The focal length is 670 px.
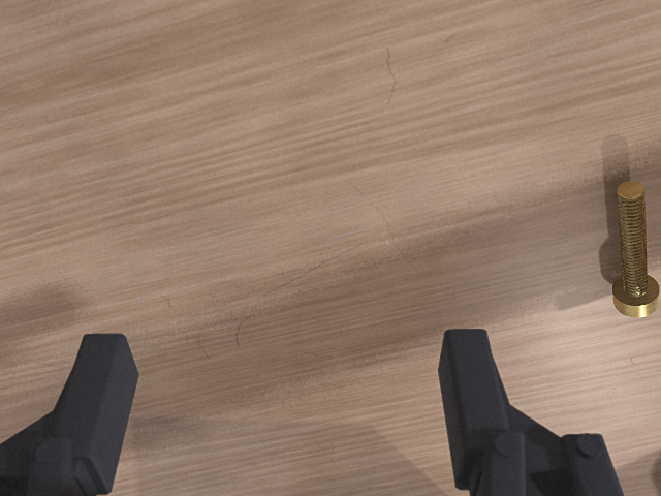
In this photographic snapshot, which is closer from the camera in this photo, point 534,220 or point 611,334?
point 534,220

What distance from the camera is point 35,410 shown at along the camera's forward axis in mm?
278

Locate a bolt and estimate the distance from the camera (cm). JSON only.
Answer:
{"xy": [634, 281], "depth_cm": 22.9}

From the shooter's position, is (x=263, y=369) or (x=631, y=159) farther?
(x=263, y=369)

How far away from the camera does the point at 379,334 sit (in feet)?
0.843

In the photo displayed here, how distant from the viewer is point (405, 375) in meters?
0.276

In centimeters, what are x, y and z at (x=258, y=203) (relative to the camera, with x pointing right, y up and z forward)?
(-2.2, 1.4, 20.9)

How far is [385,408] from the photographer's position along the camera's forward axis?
0.292m

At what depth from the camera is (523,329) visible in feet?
0.852

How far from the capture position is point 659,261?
0.238 m

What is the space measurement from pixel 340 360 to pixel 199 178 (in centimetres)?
10.2

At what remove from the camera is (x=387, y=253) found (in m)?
0.228

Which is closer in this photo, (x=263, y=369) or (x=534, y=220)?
(x=534, y=220)

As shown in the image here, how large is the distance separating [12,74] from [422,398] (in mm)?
200

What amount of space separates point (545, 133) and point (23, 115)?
5.84 inches

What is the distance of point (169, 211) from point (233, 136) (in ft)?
0.115

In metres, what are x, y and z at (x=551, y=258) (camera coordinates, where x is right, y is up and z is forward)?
(0.077, -0.004, 0.234)

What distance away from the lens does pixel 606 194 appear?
0.707 ft
